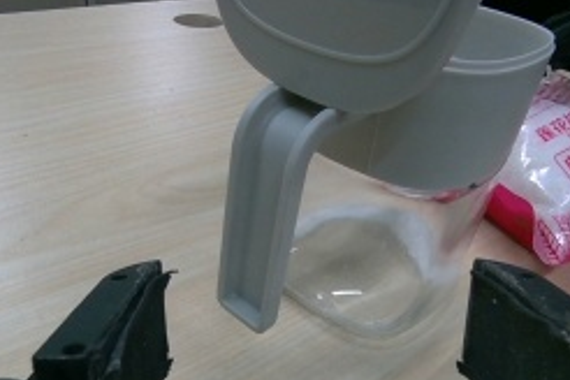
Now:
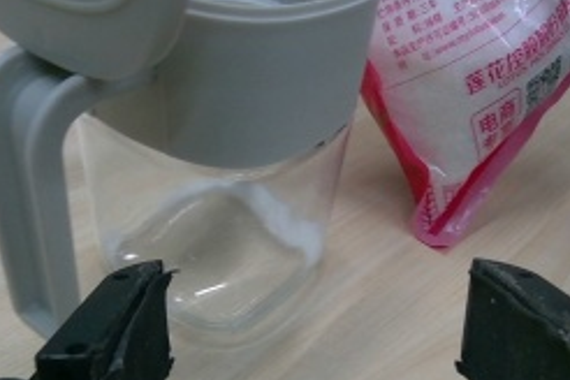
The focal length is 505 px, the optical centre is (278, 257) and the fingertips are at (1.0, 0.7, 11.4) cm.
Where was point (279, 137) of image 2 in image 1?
[458, 166]
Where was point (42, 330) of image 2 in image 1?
[244, 316]
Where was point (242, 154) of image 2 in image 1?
[427, 177]
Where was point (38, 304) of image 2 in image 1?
[236, 294]
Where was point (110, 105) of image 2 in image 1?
[327, 132]
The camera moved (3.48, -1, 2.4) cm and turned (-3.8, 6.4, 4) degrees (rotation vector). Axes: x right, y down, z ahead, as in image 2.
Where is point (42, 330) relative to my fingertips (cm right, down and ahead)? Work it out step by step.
Same point in image 1: (244, 316)
Lens distortion: small
Corrected for the turn = (244, 316) rotated by (3.8, -6.4, -4) degrees = (190, 287)
Parallax in x = 190 - 42 = 148 px
Pixels from centre = 190 - 278 = -88 px
Depth = (focal length * move right - pixels from centre * move ahead) / parallax = (505 * 3.48 - (-88) * 2.4) / 148 = (1757.4 - (-211.2)) / 148 = 1968.6 / 148 = 13.3 cm
Right of the camera = (x - centre x) * depth / focal length = (42 - 278) * 13.3 / 505 = -6.2 cm
Down from the camera = (y - centre y) * depth / focal length = (330 - 257) * 13.3 / 505 = 1.9 cm
Offset = (right, down, depth) - fingertips = (-6.2, 1.9, 13.3) - (1.0, 0.7, 11.4) = (-7.2, 1.2, 1.9) cm
Between the fingers? no
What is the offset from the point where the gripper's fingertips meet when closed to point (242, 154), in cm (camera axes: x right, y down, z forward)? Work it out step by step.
Same point in image 1: (427, 177)
Lens distortion: small
Corrected for the turn = (427, 177) rotated by (3.8, -6.4, -4) degrees = (362, 137)
Parallax in x = 362 - 242 = 120 px
Pixels from centre = 362 - 278 = 84 px
Depth = (focal length * move right - pixels from centre * move ahead) / parallax = (505 * 3.48 - 84 * 2.4) / 120 = (1757.4 - 201.6) / 120 = 1555.8 / 120 = 13.0 cm
Right of the camera = (x - centre x) * depth / focal length = (242 - 278) * 13.0 / 505 = -0.9 cm
Down from the camera = (y - centre y) * depth / focal length = (154 - 257) * 13.0 / 505 = -2.7 cm
Offset = (right, down, depth) - fingertips = (-0.9, -2.7, 13.0) - (1.0, 0.7, 11.4) = (-1.9, -3.4, 1.6) cm
Between the fingers? no
